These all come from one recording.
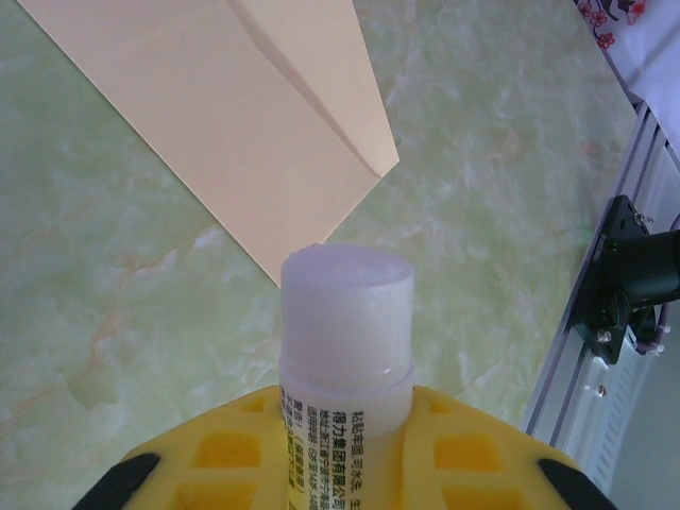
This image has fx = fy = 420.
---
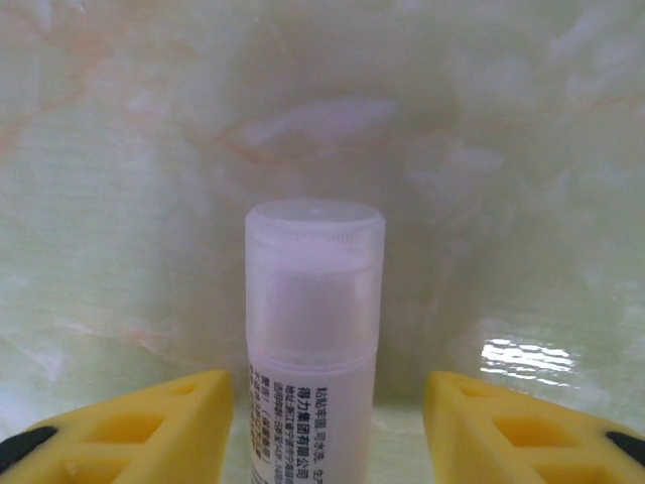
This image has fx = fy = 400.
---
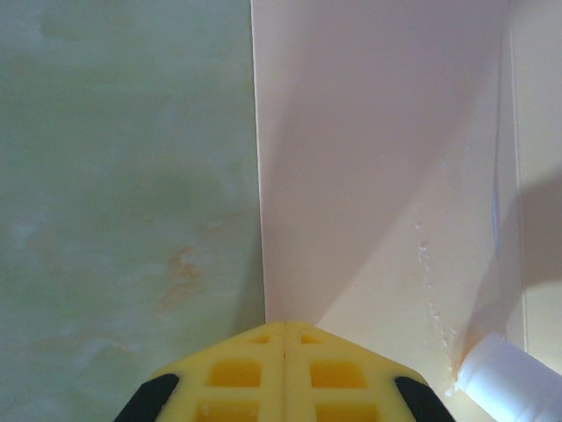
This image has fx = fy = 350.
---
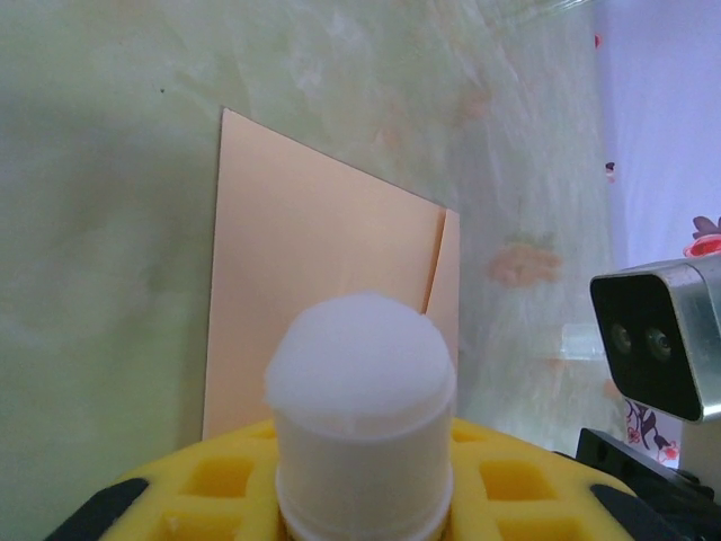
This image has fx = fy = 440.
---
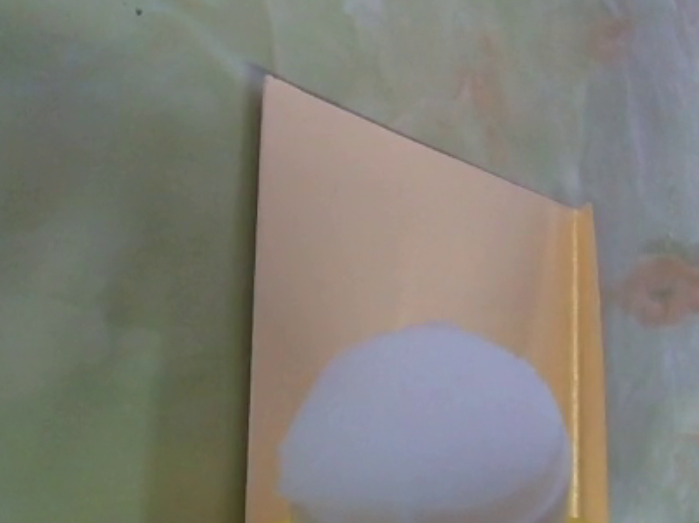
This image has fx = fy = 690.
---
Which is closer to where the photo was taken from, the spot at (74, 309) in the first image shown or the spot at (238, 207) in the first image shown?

spot at (74, 309) in the first image shown

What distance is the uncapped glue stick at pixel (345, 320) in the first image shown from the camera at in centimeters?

6.3

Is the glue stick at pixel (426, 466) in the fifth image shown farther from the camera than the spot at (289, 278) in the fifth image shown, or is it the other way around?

spot at (289, 278) in the fifth image shown

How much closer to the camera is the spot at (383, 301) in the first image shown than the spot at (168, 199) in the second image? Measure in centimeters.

2.1

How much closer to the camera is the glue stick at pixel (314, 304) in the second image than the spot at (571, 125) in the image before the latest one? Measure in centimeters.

33.2

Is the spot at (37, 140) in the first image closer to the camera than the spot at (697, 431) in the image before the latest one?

no

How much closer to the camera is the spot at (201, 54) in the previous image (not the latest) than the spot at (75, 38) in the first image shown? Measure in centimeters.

10.5

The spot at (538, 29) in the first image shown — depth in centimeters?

45.9

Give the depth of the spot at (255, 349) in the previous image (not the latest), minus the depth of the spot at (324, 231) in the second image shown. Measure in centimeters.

3.3

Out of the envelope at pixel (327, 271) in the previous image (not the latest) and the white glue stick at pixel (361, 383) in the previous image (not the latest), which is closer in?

white glue stick

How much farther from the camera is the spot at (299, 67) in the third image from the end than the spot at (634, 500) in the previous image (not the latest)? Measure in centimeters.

3.4

